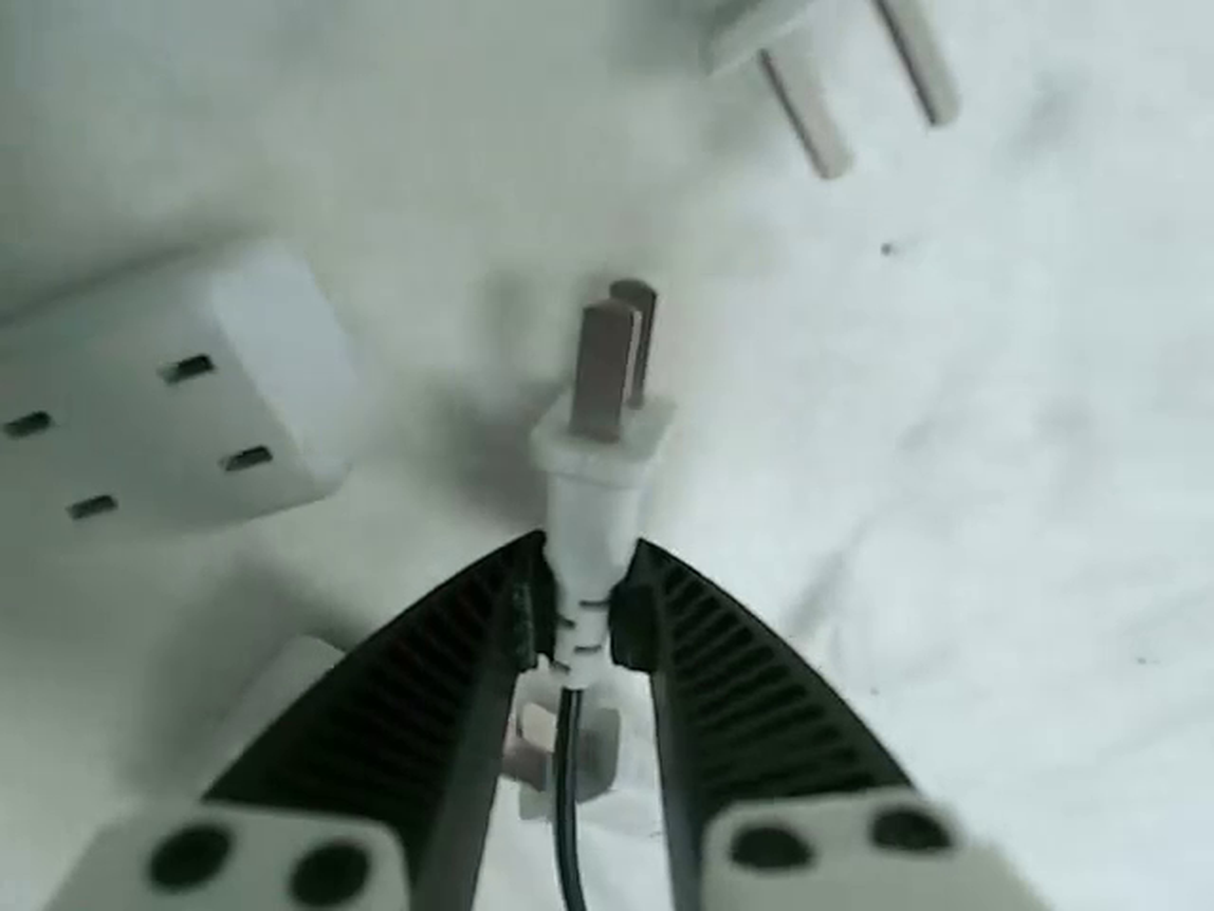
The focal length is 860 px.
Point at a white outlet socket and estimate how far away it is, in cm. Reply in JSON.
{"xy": [177, 397], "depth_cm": 12.0}
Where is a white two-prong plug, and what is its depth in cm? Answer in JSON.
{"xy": [604, 443], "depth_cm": 11.1}
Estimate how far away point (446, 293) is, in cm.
11.9
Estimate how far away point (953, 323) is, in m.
0.12
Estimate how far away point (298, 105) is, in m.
0.11
